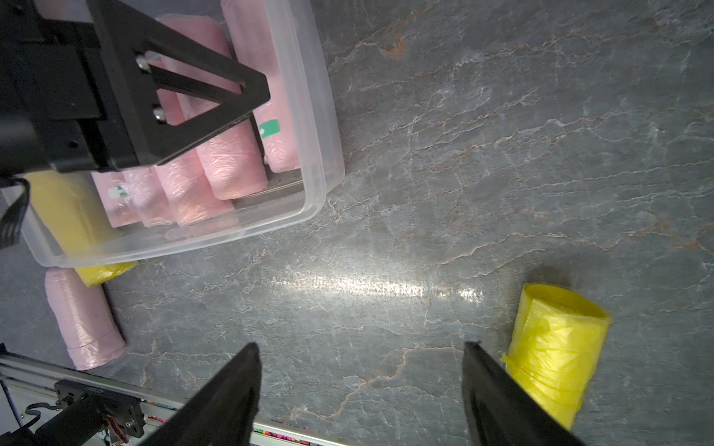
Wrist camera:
The axial distance from the jaws to the green label seen at <269, 129> is 133 mm.
Getting the TCP in line with the green label seen at <269, 129> takes 68 mm to the left and 59 mm up.
Measured at the fingertips, my distance to the yellow roll seen at <552, 348> is 162 mm.
